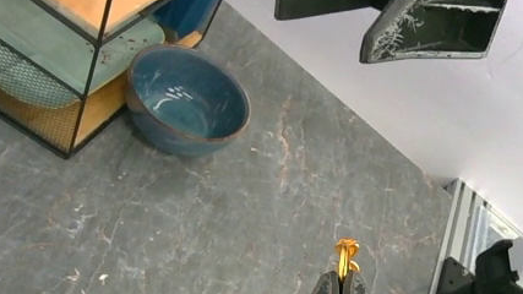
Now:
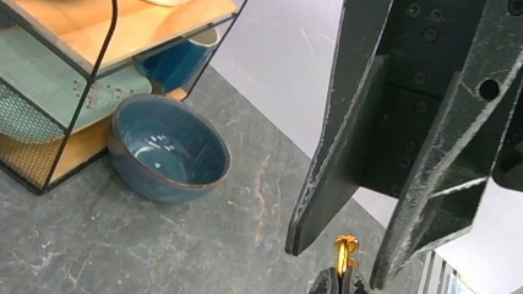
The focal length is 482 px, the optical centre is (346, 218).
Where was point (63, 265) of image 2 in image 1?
[96, 226]
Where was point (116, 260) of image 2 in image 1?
[146, 217]
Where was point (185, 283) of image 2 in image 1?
[214, 235]
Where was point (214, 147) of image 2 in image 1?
[233, 95]
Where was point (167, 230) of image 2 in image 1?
[192, 184]
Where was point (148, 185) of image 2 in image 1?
[170, 141]
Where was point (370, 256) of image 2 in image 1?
[397, 193]
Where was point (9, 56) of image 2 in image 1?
[16, 20]
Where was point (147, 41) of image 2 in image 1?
out of view
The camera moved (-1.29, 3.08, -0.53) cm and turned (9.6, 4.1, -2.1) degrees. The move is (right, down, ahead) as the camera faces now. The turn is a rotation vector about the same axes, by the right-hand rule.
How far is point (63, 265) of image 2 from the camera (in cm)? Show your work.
Match in image 1: (96, 226)
Lens distortion: small
Without the rotation = (96, 226) rotated by (-9.6, -4.1, 2.1) degrees = (44, 299)
Parallax in y = 299 - 265 = 34 px
Pixels from centre = 299 - 218 = 81 px
Depth = (focal length * move down - pixels from centre * move ahead) / parallax = (482 * 3.08 - 81 * (-0.53)) / 34 = (1484.56 - (-42.93)) / 34 = 1527.49 / 34 = 44.9 cm
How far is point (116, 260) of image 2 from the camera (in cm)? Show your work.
Match in image 1: (146, 217)
Lens distortion: small
Without the rotation = (146, 217) rotated by (-9.6, -4.1, 2.1) degrees = (100, 291)
Parallax in y = 291 - 260 = 31 px
Pixels from centre = 291 - 218 = 73 px
Depth = (focal length * move down - pixels from centre * move ahead) / parallax = (482 * 3.08 - 73 * (-0.53)) / 31 = (1484.56 - (-38.69)) / 31 = 1523.25 / 31 = 49.1 cm
